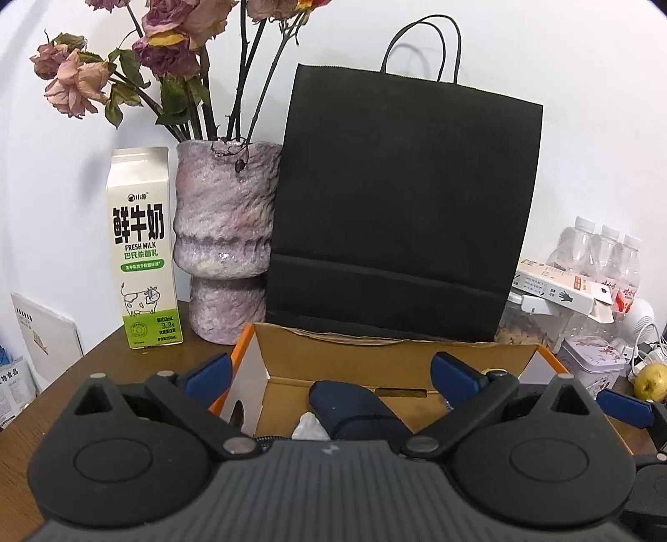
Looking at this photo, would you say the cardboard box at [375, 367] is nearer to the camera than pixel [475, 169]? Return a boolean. false
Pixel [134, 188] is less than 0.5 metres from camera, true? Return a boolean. true
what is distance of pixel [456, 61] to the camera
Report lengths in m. 0.284 metres
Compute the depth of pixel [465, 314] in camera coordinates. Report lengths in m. 0.302 metres
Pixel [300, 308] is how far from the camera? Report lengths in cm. 32.9 centimetres
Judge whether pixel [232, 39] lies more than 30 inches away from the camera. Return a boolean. false
